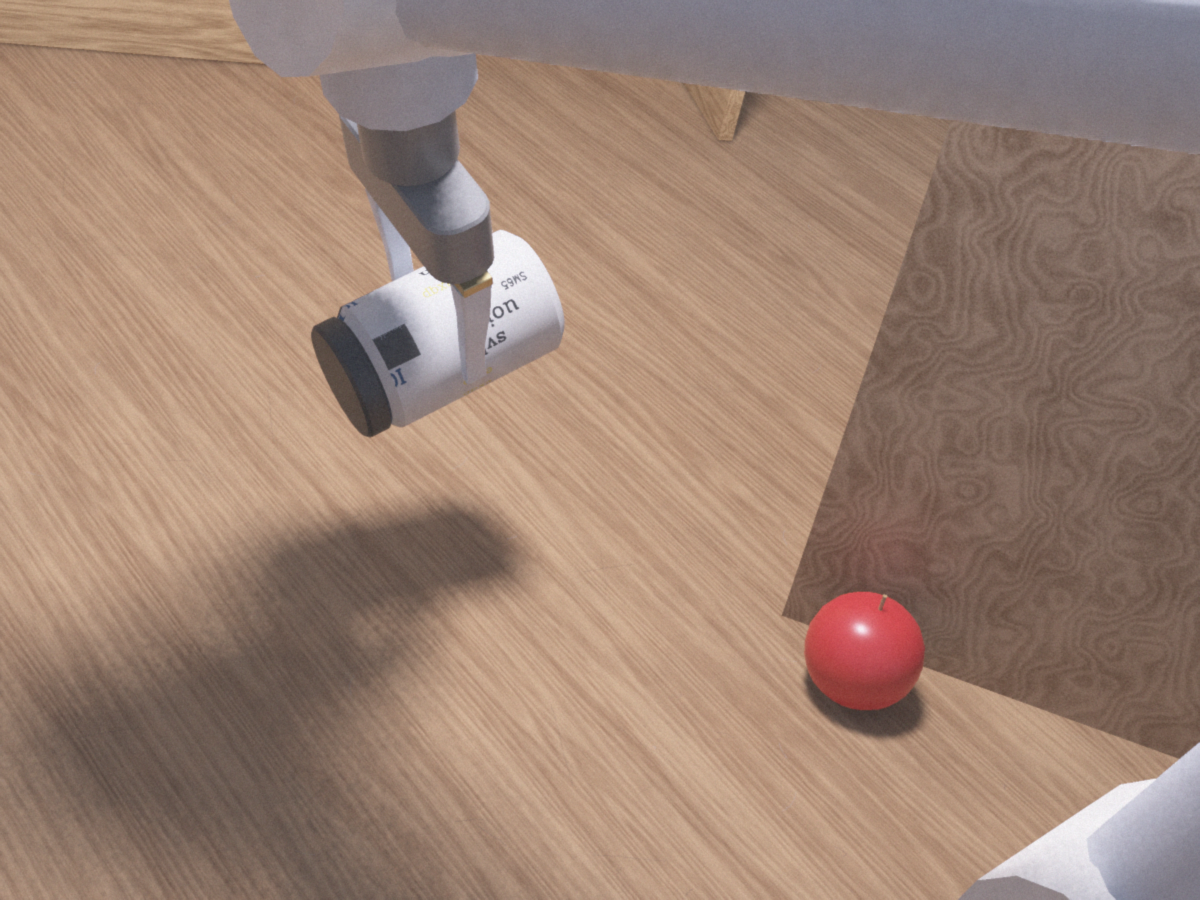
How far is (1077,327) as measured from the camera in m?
0.930

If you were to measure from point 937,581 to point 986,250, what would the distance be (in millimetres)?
216

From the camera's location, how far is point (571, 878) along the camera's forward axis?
87.8 centimetres

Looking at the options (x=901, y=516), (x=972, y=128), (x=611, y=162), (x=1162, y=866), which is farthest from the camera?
(x=611, y=162)

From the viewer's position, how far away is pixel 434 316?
3.024 ft

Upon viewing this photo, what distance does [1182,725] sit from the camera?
1036 millimetres

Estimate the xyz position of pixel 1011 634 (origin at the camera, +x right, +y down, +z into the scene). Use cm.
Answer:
(24.6, 11.0, 104.0)

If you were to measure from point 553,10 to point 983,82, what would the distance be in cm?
17.5

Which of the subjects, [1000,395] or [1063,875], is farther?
[1000,395]

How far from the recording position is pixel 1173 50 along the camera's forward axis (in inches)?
20.00

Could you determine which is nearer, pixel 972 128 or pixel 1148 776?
pixel 972 128

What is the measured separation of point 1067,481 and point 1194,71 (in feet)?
1.630

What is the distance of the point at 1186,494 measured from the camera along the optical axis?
3.150 feet

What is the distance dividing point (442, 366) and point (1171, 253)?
0.383 meters

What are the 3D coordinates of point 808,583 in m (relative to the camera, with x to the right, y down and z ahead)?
(0.128, 0.082, 1.066)

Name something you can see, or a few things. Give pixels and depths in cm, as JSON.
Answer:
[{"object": "jar", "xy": [417, 345], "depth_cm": 91.7}]

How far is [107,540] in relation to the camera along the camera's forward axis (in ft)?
3.332

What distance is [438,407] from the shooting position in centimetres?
94.7
